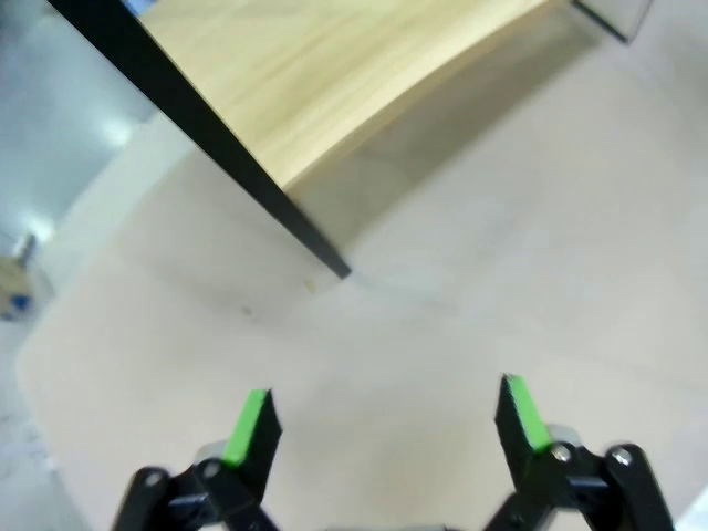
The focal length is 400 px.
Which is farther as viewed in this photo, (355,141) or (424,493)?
(424,493)

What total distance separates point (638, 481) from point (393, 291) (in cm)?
25.9

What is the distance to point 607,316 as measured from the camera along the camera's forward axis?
296 millimetres

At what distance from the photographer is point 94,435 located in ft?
1.110

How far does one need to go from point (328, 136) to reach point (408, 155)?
0.184 m

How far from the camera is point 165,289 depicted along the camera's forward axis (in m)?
0.353

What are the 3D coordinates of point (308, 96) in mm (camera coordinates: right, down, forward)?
(-27, -94, 183)

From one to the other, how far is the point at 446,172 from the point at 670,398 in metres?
0.295

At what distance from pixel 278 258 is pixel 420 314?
13.2 cm

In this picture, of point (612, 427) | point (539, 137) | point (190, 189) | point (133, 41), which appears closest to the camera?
point (133, 41)

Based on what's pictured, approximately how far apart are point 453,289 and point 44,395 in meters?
0.470

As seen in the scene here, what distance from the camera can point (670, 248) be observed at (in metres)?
0.295

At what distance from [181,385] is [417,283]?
0.231m

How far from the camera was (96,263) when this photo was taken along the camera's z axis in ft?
1.221

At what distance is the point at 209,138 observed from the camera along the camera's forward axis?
0.378 ft

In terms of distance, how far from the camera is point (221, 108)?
19.1 cm

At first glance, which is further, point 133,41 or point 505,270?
point 505,270

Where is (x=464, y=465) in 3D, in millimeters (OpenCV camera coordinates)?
(82, 145, 295)

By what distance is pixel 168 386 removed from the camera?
0.336m

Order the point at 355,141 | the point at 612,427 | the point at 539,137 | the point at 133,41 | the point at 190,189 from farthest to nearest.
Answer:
the point at 190,189 > the point at 539,137 > the point at 612,427 > the point at 355,141 > the point at 133,41

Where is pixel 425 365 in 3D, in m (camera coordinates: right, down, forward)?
(0.050, 0.064, 0.312)

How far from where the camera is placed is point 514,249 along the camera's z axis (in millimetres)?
316

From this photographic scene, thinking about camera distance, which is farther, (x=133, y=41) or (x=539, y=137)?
(x=539, y=137)
